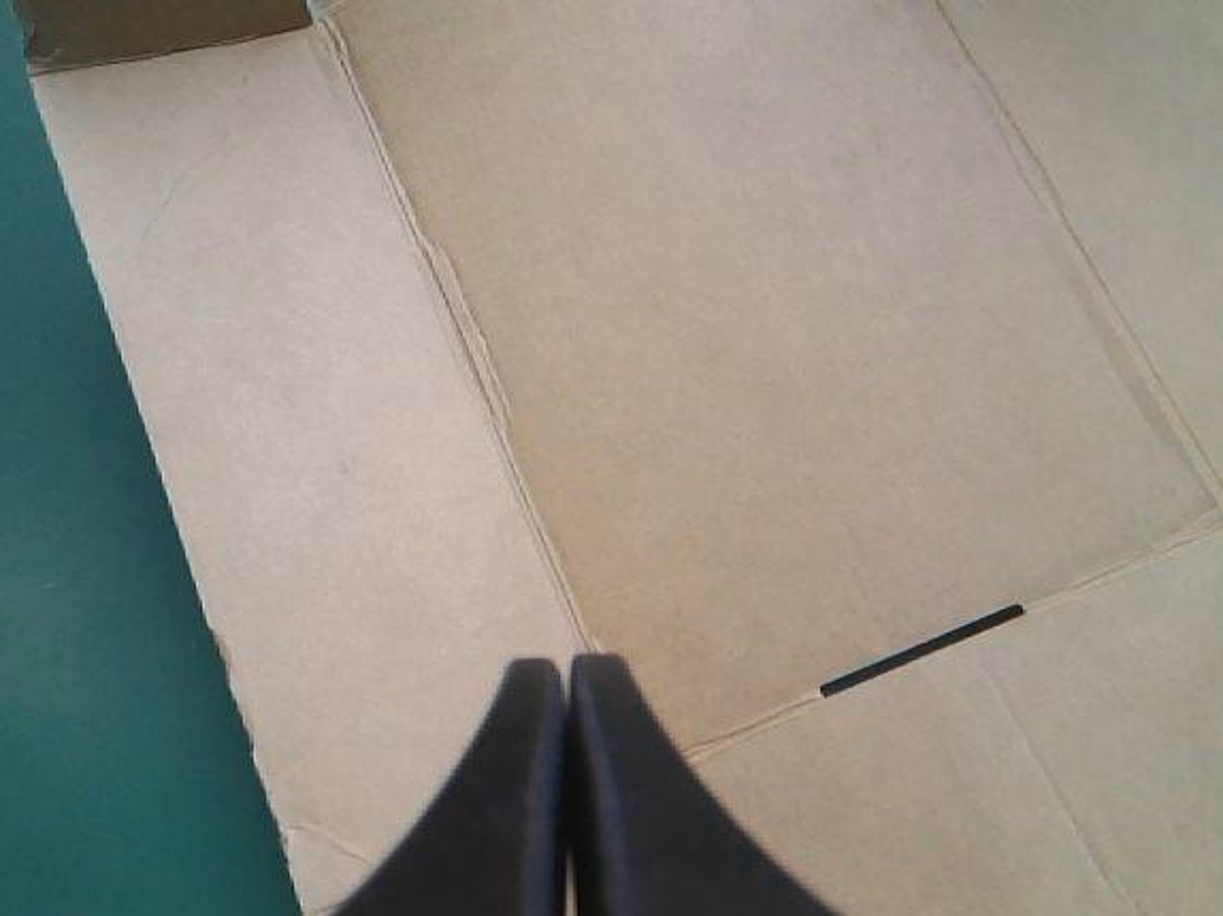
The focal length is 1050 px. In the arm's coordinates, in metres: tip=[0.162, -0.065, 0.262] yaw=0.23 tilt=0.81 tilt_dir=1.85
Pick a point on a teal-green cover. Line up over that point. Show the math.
Teal-green cover: at (86, 872)
Going straight down, the gripper lands at: (613, 873)
Gap right in the image ≈ -0.156 m
Gap up in the image ≈ 0.007 m
Image right, in the arm's axes = (cos(yaw), sin(yaw)) = (cos(0.23), sin(0.23)) = (0.974, 0.228)
Image up, in the arm's axes = (-sin(yaw), cos(yaw)) = (-0.228, 0.974)
Move = gap right × image right + gap up × image up = -0.156 × (0.974, 0.228) + 0.007 × (-0.228, 0.974) = (-0.154, -0.029) m
New position = tip + move = (0.162, -0.065) + (-0.154, -0.029) = (0.008, -0.094) m
Distance to move = √((-0.154)² + (-0.029)²) = 0.157 m
Lined up already (within 0.02 m)? 0.157 ≥ 0.02, so no
